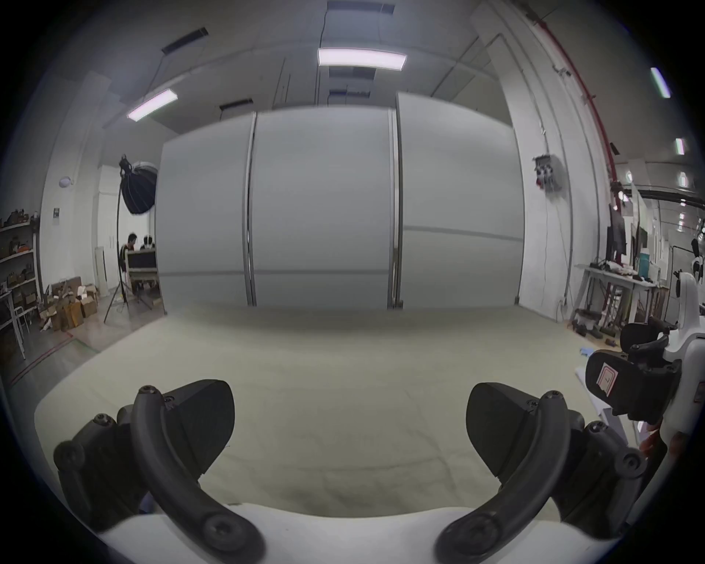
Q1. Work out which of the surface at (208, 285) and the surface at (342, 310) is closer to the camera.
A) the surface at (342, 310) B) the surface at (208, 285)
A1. A) the surface at (342, 310)

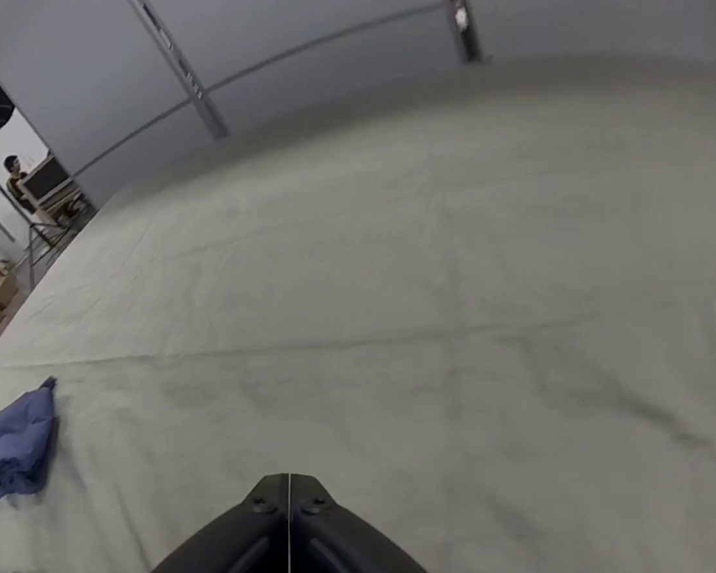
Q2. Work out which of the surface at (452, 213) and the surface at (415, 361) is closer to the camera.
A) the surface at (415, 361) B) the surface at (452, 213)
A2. A) the surface at (415, 361)

